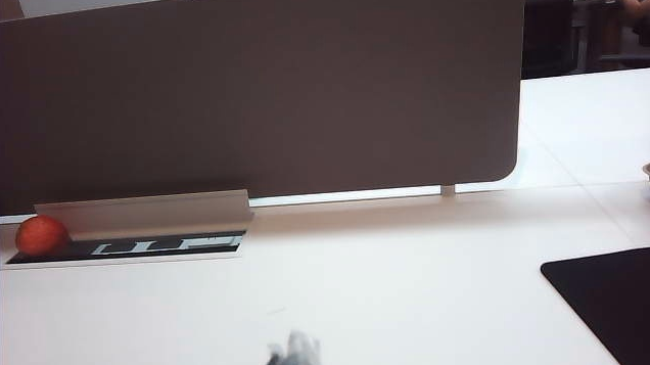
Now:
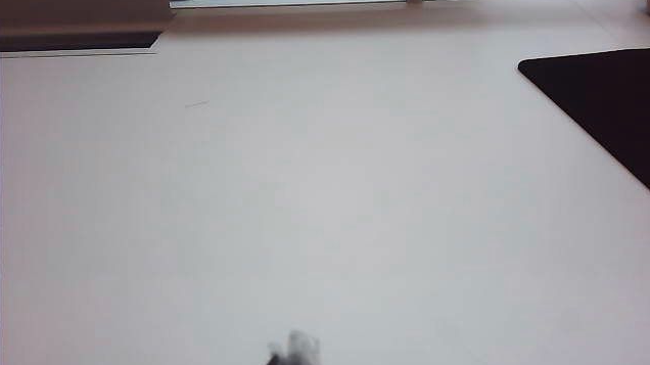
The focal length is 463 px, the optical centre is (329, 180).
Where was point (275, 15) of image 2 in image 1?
[333, 213]
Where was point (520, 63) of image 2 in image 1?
[542, 266]
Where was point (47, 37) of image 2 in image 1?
[155, 240]
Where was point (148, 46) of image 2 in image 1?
[235, 249]
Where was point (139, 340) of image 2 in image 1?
out of view
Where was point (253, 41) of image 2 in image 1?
[317, 241]
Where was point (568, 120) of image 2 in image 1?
[584, 328]
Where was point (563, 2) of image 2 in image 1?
[578, 193]
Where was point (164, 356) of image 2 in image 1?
out of view
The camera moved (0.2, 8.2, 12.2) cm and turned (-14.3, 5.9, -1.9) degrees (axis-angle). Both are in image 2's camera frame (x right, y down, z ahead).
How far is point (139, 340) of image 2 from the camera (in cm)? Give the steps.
Match in image 1: out of view, so can't triangulate
Depth ≈ 23.7 cm
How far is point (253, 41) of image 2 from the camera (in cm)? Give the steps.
Match in image 1: (317, 241)
Lens distortion: small
Without the rotation = (317, 241) rotated by (14.3, -5.9, 1.9) degrees = (269, 124)
Shift in y = 124 - 41 = 83 px
Pixels from centre = 124 - 180 = -56 px
Depth = (focal length * move down - pixels from centre * move ahead) / shift = (463 * 8.2 - (-56) * 12.2) / 83 = (3796.6 - (-683.2)) / 83 = 4479.8 / 83 = 54.0 cm
